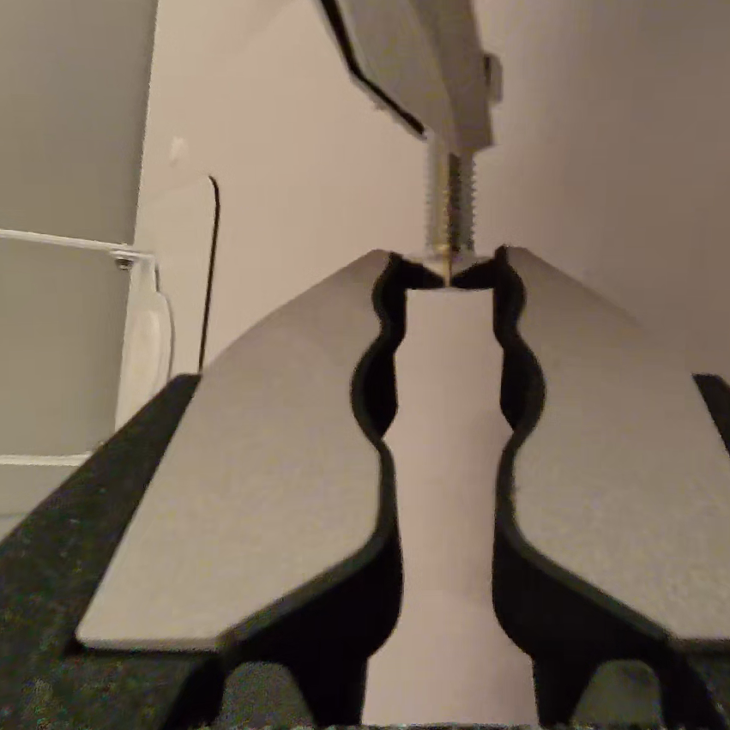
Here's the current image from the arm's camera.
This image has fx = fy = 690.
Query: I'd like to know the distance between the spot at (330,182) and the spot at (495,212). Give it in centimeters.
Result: 11.0 cm.
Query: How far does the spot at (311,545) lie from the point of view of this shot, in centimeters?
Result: 7.5 cm.
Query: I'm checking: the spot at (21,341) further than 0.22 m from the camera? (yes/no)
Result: Yes.
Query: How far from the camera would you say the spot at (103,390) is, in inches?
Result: 22.4 in.
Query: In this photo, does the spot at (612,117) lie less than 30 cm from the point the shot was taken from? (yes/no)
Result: Yes.
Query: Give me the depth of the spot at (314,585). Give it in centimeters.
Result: 7.0 cm.
